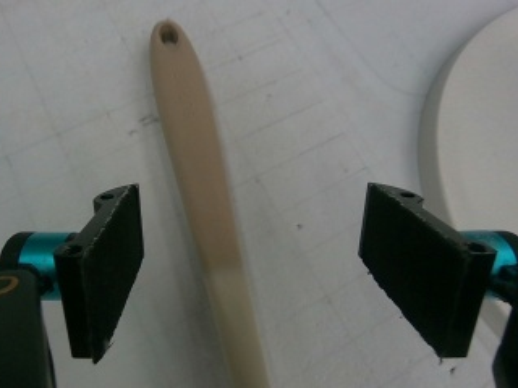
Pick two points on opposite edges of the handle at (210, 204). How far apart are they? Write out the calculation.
True size ≈ 2.0 cm
Edge pixels: (184, 211), (231, 200)
Apparent size = √((231 - 184)² + (211 - 200)²) = 48 px
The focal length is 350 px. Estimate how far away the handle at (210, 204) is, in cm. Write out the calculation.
Distance from the camera = focal length · true size / apparent size = 350 · 2.0 / 48 = 14.6 cm
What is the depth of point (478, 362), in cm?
14.0
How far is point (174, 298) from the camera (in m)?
0.14
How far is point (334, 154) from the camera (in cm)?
16.1
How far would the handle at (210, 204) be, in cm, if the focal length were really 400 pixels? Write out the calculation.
Distance from the camera = focal length · true size / apparent size = 400 · 2.0 / 48 = 16.7 cm
